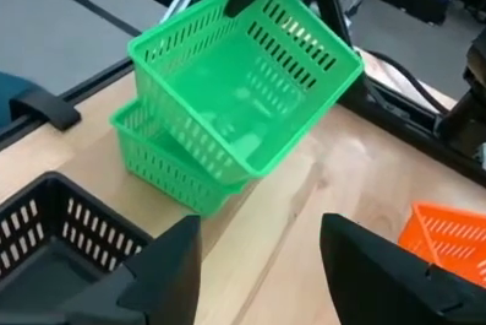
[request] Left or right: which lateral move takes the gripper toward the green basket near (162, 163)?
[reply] Left.
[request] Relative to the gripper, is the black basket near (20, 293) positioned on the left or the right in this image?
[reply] Left.
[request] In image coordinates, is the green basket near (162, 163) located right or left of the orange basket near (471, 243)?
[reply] Left.
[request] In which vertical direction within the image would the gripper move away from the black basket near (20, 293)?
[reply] Up.
